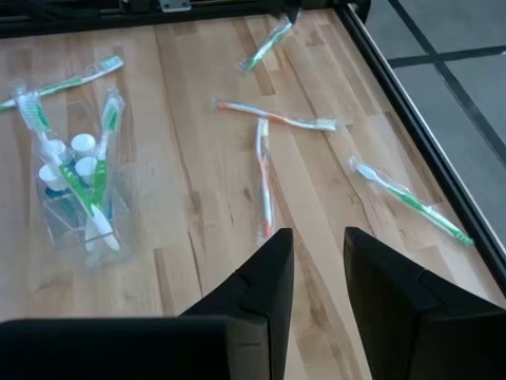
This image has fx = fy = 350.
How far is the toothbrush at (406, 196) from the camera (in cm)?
47.1
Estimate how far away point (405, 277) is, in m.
0.075
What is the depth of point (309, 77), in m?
0.582
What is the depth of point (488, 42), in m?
2.130
